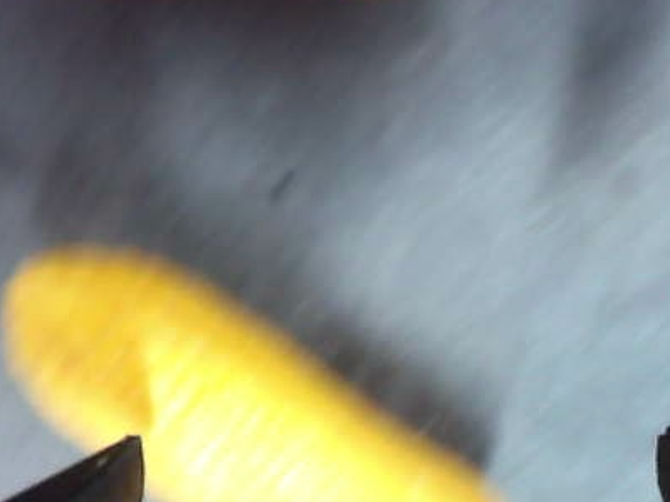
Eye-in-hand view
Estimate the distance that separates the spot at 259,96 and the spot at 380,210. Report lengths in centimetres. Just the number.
3.9
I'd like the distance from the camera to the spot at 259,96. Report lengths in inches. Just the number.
6.8
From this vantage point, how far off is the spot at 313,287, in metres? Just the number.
0.187
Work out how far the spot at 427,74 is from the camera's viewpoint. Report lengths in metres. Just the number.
0.184
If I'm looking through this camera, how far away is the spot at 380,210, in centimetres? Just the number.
18.8
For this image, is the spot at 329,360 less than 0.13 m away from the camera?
no
